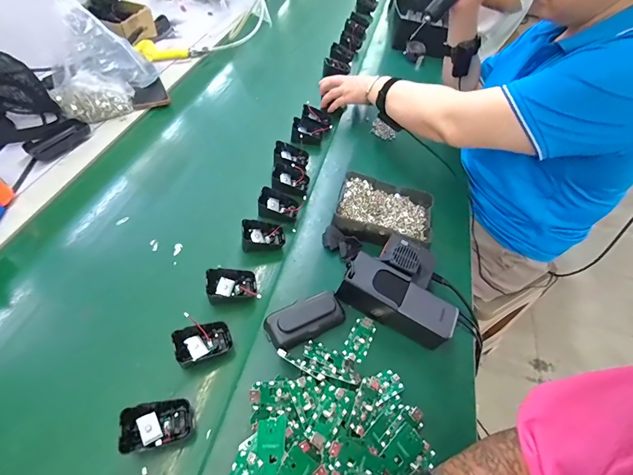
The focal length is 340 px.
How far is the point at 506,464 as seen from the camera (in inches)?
12.62

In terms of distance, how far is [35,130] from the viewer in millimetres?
641

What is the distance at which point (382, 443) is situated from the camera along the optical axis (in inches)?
15.26

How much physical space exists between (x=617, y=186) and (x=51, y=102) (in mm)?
1048

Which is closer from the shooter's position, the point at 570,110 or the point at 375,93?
the point at 570,110

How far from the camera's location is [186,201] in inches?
26.86

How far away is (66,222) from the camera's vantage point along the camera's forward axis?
0.630m

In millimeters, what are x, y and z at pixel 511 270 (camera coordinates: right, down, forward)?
(413, 70, 730)

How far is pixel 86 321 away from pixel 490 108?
82.6 centimetres

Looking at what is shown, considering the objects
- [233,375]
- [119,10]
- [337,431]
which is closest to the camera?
[337,431]

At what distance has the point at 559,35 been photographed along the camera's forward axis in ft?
2.014

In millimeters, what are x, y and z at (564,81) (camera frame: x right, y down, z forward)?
(352, -222, 487)

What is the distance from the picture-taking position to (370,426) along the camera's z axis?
15.46 inches

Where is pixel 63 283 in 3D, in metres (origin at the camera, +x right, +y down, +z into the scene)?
(-0.474, 0.086, 0.622)

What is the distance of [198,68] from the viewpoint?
844mm

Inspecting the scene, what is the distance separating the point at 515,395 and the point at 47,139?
149.5cm

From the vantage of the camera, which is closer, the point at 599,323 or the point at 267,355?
the point at 267,355

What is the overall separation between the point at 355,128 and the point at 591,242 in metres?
1.341

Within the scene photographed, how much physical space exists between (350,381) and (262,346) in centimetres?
12.0

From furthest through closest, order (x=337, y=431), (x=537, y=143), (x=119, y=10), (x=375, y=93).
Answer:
1. (x=119, y=10)
2. (x=375, y=93)
3. (x=537, y=143)
4. (x=337, y=431)

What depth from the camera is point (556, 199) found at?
24.53 inches

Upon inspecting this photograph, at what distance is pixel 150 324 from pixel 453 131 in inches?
28.16
